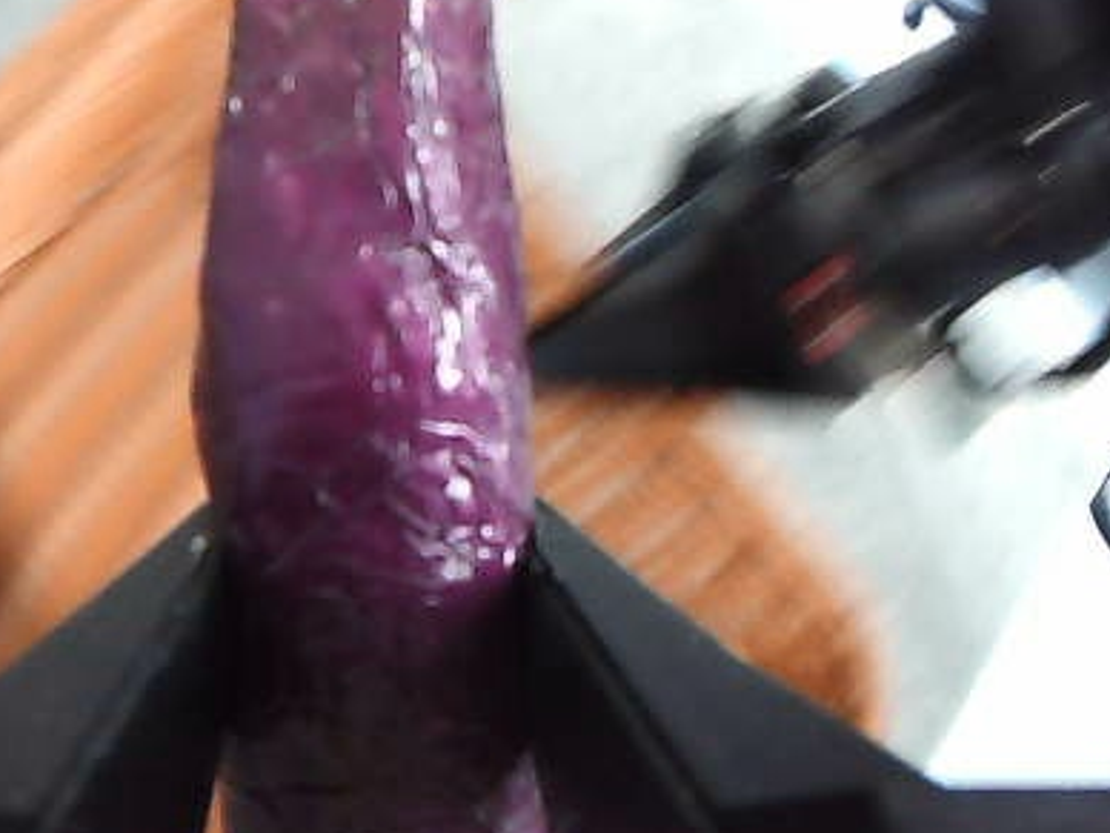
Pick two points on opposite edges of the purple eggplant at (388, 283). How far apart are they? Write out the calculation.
Actual size ~ 2.8 cm
Edges: (201, 298), (517, 273)
Size in pixels = sqrt((517 - 201)**2 + (298 - 273)**2) = 317 px
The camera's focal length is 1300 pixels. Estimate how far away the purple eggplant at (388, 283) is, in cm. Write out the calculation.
Depth = focal length * actual size / size in pixels = 1300 * 2.8 / 317 = 11.5 cm
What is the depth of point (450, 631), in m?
0.110
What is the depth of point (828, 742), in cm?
8.4
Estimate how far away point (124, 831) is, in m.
0.093
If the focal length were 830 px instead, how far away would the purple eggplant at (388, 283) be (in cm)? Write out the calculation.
Depth = focal length * actual size / size in pixels = 830 * 2.8 / 317 = 7.3 cm
